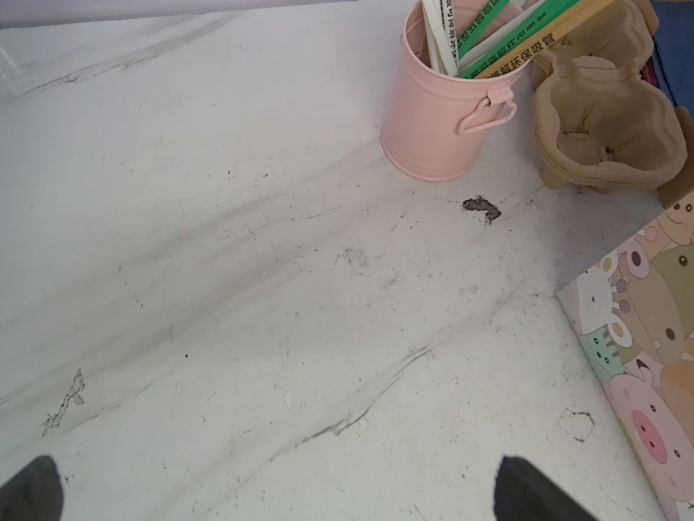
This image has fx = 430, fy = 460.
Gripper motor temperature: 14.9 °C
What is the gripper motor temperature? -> 14.9 °C
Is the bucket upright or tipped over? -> Upright
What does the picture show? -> A scuffed white marble-patterned surface with a small pink bucket holding paper-wrapped items, a brown molded-pulp carton and a box with cartoon animals, with dark gripper tips at the bottom edge.
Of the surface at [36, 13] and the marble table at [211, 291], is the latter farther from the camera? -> No
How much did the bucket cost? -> The photo can't show what the bucket cost.
